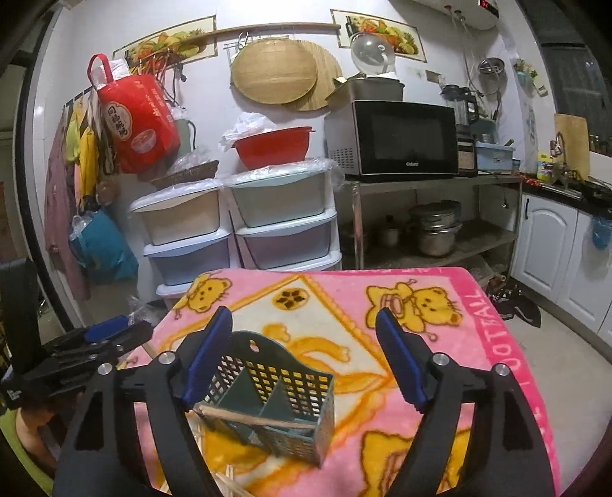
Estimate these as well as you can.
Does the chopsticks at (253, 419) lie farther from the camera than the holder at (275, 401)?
No.
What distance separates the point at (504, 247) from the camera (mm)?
Around 1107 millimetres.
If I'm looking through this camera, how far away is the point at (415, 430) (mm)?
Around 214 millimetres.
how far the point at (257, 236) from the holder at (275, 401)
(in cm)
Around 56.3 centimetres.
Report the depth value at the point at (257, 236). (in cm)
Around 72.7 centimetres.
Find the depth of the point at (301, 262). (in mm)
Around 821 millimetres.
